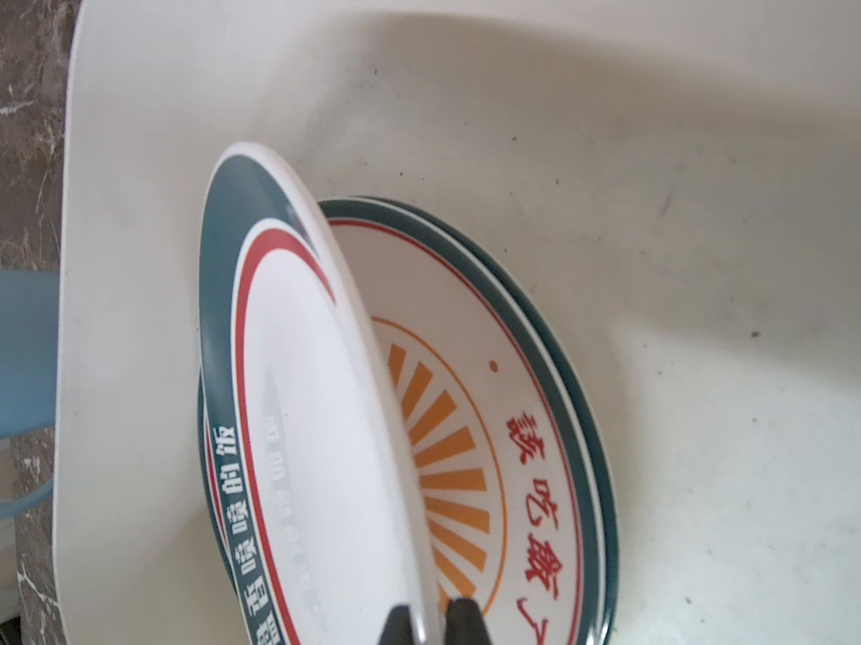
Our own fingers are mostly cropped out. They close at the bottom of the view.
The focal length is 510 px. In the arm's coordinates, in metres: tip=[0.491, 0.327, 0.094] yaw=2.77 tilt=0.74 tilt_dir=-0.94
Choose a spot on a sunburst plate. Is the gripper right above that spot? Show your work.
Sunburst plate: at (464, 455)
Going straight down, the gripper lands at: (535, 537)
Offset right in the image ≈ -0.023 m
Offset up in the image ≈ 0.015 m
Image right, in the arm's axes = (cos(yaw), sin(yaw)) = (cos(2.77), sin(2.77)) = (-0.932, 0.363)
Image up, in the arm's axes = (-sin(yaw), cos(yaw)) = (-0.363, -0.932)
Move = offset right × image right + offset up × image up = -0.023 × (-0.932, 0.363) + 0.015 × (-0.363, -0.932) = (0.016, -0.022) m
Goal = tip + move = (0.491, 0.327) + (0.016, -0.022) = (0.507, 0.305) m
Distance to move = √(0.016² + (-0.022)²) = 0.027 m
Lined up (within 0.02 m)? 0.027 ≥ 0.02, so no
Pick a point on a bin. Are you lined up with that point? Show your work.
Bin: at (810, 360)
Going straight down, the gripper lands at: (535, 537)
Offset right in the image ≈ 0.054 m
Offset up in the image ≈ 0.044 m
Image right, in the arm's axes = (cos(yaw), sin(yaw)) = (cos(2.77), sin(2.77)) = (-0.932, 0.363)
Image up, in the arm's axes = (-sin(yaw), cos(yaw)) = (-0.363, -0.932)
Move = offset right × image right + offset up × image up = 0.054 × (-0.932, 0.363) + 0.044 × (-0.363, -0.932) = (-0.066, -0.021) m
Goal = tip + move = (0.491, 0.327) + (-0.066, -0.021) = (0.425, 0.306) m
Distance to move = √((-0.066)² + (-0.021)²) = 0.069 m
Lined up (within 0.02 m)? 0.069 ≥ 0.02, so no
